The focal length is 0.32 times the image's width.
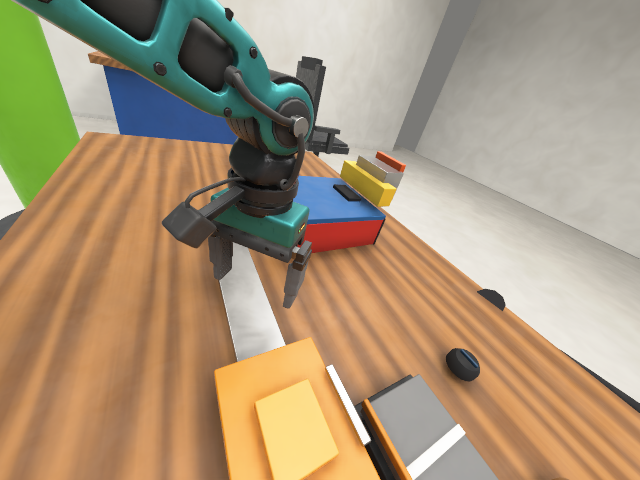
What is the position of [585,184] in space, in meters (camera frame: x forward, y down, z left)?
(3.779, -0.900, -4.306)

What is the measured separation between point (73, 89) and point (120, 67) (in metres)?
1.641

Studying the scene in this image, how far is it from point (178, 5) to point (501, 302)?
0.665 metres

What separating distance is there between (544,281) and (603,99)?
355.6 cm

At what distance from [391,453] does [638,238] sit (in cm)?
555.6

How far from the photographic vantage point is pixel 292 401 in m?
0.235

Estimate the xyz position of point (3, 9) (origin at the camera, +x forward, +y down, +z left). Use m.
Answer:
(0.824, -0.815, 1.119)

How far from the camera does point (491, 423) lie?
1.019 ft

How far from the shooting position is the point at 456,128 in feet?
17.790

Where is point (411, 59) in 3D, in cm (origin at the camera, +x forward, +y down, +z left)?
(461.9, -357.8, -181.4)

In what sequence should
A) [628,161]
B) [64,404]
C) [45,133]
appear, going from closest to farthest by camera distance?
[64,404]
[45,133]
[628,161]

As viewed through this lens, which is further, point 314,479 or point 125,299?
point 125,299

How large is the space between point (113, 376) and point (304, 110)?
13.59 inches

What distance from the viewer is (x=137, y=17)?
0.110 meters

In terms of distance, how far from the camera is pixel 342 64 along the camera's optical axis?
4.102m

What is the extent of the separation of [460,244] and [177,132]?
325.8 cm

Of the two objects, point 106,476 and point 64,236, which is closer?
point 106,476

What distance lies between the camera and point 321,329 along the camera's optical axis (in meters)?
0.369

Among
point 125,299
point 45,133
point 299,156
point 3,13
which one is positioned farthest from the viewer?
point 45,133

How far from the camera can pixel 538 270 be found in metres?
2.395

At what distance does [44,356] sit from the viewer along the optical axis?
262 mm

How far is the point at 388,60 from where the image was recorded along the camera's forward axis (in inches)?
174.22
